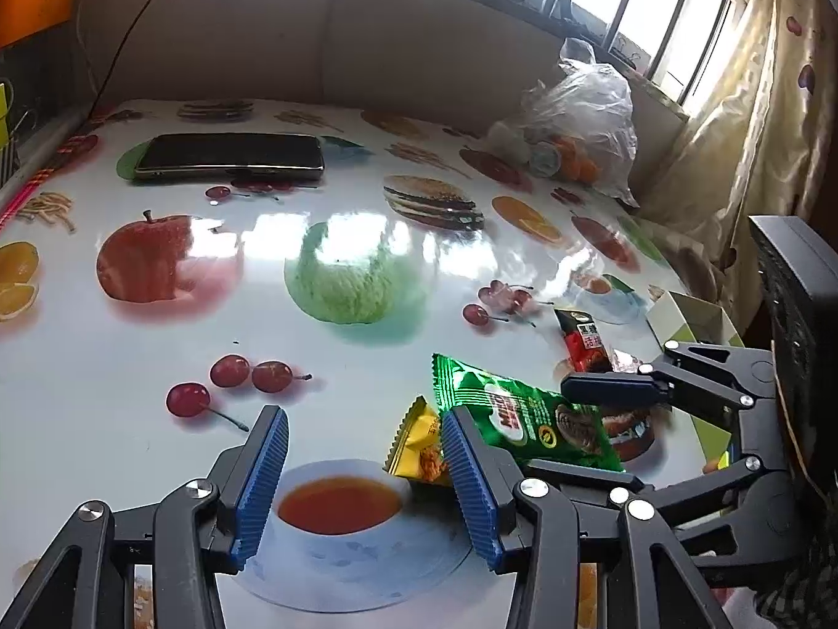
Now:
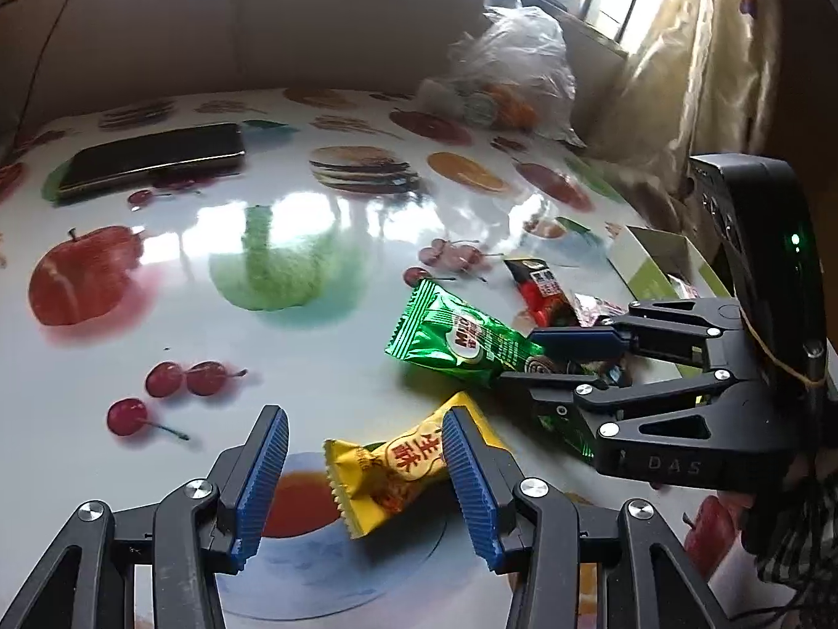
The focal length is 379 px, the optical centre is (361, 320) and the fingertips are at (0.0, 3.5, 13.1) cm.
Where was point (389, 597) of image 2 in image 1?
[413, 602]
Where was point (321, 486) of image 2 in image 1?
[364, 491]
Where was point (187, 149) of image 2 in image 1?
[266, 154]
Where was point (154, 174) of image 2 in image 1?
[234, 172]
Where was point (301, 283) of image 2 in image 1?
[369, 301]
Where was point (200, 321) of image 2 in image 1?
[269, 322]
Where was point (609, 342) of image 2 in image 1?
[644, 392]
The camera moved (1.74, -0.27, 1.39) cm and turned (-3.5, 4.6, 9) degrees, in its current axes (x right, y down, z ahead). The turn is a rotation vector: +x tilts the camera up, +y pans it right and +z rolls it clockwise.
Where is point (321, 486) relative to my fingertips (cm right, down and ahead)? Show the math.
Same point in image 1: (364, 491)
Lens distortion: too large to triangulate
Depth ≈ 14.1 cm
Right of the camera ≈ -1.6 cm
Down from the camera ≈ 6.7 cm
From the fingertips = (right, down, depth) - fingertips = (-1.6, 6.7, 14.1) - (0.0, 3.5, 13.1) = (-1.6, 3.2, 1.0) cm
Between the fingers? no
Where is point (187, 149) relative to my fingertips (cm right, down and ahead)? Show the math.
Same point in image 1: (266, 154)
Lens distortion: too large to triangulate
Depth ≈ 26.7 cm
Right of the camera ≈ -14.4 cm
Down from the camera ≈ -14.1 cm
From the fingertips = (right, down, depth) - fingertips = (-14.4, -14.1, 26.7) - (0.0, 3.5, 13.1) = (-14.4, -17.6, 13.6) cm
Between the fingers? no
